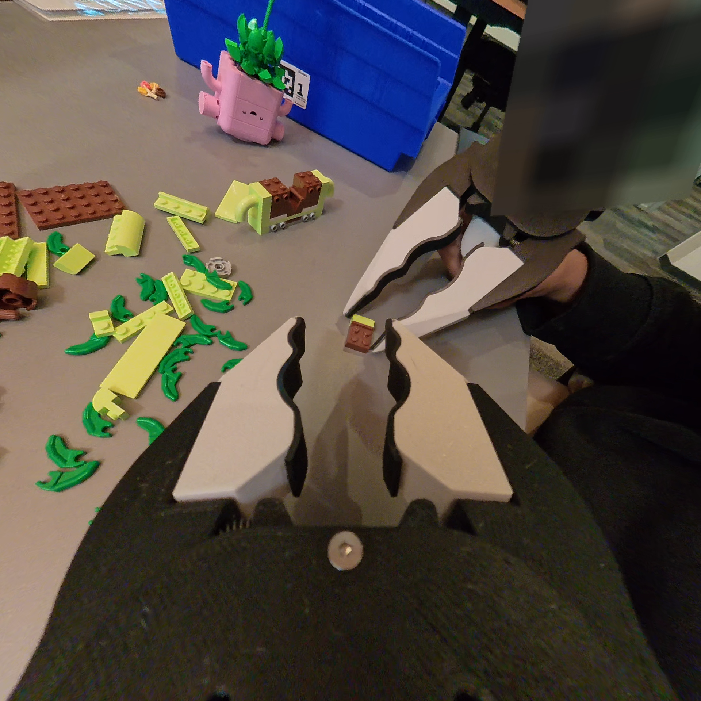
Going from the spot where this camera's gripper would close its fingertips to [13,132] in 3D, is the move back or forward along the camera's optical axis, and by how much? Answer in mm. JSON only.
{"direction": "forward", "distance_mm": 52}

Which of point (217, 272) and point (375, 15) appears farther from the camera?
point (375, 15)

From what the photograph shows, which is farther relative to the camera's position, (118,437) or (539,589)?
(118,437)

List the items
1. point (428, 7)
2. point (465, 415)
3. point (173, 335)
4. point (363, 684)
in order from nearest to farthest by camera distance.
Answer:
point (363, 684)
point (465, 415)
point (173, 335)
point (428, 7)

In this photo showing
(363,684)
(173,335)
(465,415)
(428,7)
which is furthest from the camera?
(428,7)

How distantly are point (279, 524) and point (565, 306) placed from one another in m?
0.30

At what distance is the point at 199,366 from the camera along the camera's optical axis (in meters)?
0.16

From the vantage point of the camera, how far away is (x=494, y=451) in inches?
2.83

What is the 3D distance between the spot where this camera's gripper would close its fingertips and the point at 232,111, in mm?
237

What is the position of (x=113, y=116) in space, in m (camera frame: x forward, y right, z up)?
(0.244, -0.197, 0.195)

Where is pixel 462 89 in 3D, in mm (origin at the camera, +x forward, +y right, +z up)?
(2821, 1070, 2502)

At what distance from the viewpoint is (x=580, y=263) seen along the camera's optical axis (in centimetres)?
24.1

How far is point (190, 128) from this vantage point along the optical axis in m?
0.27

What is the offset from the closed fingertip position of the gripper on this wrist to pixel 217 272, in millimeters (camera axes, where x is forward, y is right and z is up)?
(41, -88, 37)

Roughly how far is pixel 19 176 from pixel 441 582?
307mm

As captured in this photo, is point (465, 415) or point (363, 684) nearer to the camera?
point (363, 684)

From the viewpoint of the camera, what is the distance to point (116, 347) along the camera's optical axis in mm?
156

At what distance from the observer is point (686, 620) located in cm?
12.5

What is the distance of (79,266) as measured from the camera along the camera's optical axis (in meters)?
0.17

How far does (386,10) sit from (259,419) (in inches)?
21.51

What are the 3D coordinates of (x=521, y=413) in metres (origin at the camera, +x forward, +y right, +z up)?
(0.220, 0.128, -0.047)

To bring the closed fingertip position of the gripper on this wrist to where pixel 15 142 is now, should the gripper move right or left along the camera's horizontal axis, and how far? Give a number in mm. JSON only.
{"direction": "left", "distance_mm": 228}

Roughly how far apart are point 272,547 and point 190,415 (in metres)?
0.05

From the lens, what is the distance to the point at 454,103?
263.2cm

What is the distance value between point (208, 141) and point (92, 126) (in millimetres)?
83

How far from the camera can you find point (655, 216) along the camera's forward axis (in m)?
2.91

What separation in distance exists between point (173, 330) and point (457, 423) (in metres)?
0.16
